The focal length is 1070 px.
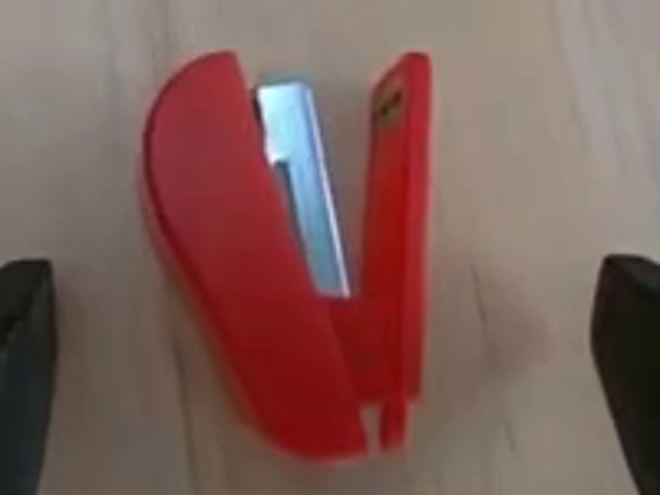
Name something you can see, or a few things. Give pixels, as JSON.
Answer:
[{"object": "small red stapler", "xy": [298, 255]}]

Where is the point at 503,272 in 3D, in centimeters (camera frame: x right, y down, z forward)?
(1.7, 0.2, 10.9)

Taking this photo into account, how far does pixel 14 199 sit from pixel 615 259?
0.189 ft

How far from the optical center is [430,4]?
0.362ft

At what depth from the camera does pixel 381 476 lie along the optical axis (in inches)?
4.15

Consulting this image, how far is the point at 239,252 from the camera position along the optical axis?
9.5cm

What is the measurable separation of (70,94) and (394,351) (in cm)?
3.9

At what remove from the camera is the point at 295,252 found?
0.096 meters

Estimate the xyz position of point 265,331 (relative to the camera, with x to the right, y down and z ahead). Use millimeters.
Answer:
(-6, 7, 95)

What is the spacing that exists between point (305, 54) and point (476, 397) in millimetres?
37

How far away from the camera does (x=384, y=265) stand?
10.2cm

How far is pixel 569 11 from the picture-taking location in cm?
11.3

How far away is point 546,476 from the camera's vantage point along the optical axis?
0.109 metres

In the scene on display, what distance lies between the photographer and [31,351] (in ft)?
0.308
